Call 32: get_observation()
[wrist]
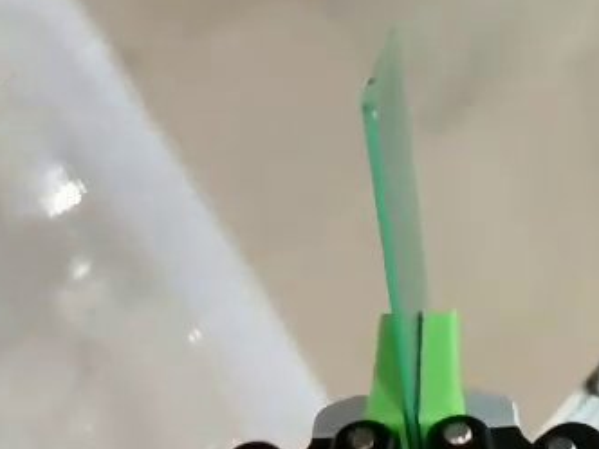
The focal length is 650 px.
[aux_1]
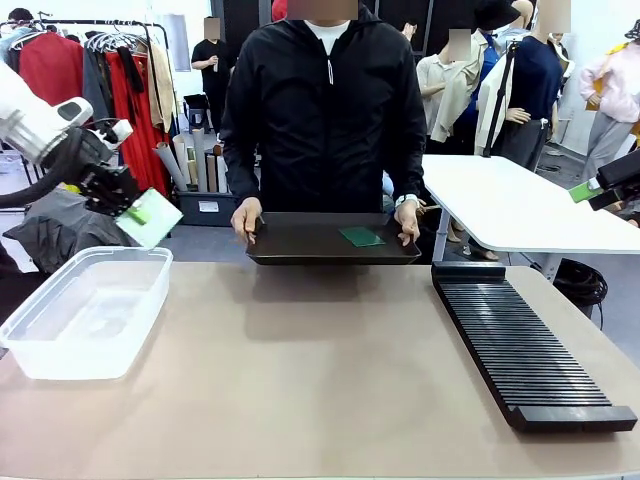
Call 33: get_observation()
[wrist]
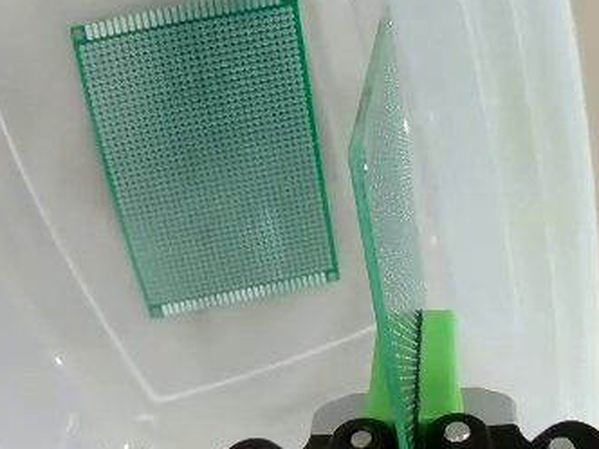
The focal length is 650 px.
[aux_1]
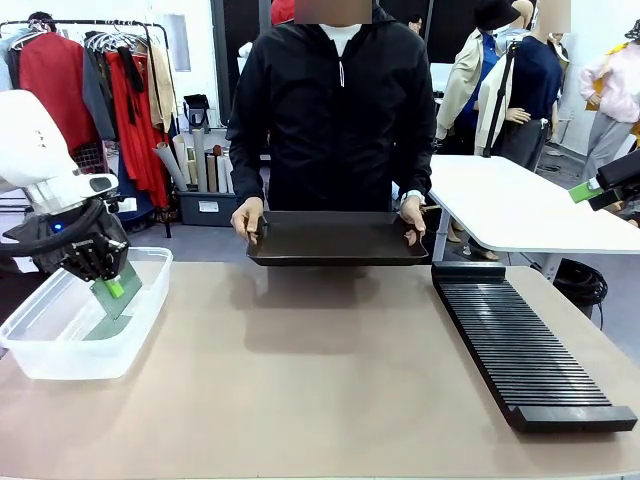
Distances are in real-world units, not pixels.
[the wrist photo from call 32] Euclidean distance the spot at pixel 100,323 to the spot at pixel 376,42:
249 mm
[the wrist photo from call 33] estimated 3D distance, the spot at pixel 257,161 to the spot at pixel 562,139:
126 mm
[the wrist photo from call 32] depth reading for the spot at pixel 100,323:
357 mm
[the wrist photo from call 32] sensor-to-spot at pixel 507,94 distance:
477 mm
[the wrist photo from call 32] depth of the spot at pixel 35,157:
332 mm
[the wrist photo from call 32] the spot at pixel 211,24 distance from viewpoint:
371 mm
